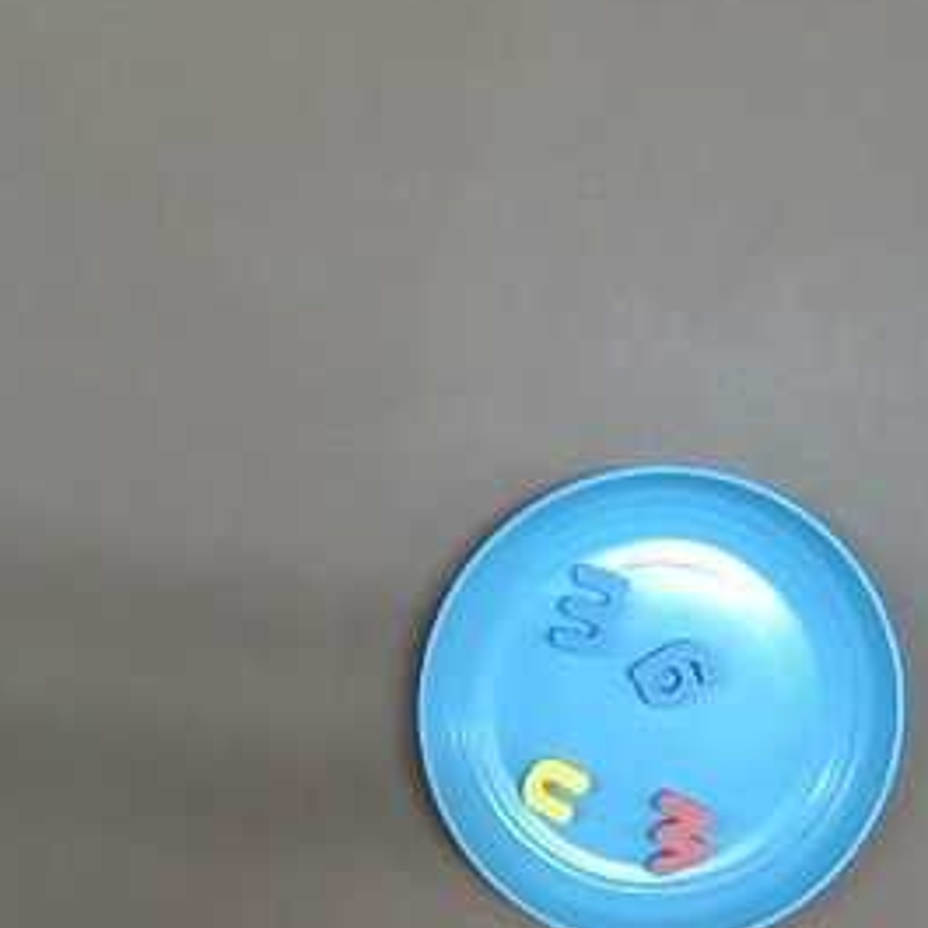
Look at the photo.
Operator: To be horizontally centred in the wrist-camera photo, does the blue plate at (663, 660) need to move right or left?
Robot: Left.
Operator: If the gripper fingers can only open to 10 in, is the blue plate at (663, 660) too wide to fit between them? (yes/no)
Robot: No.
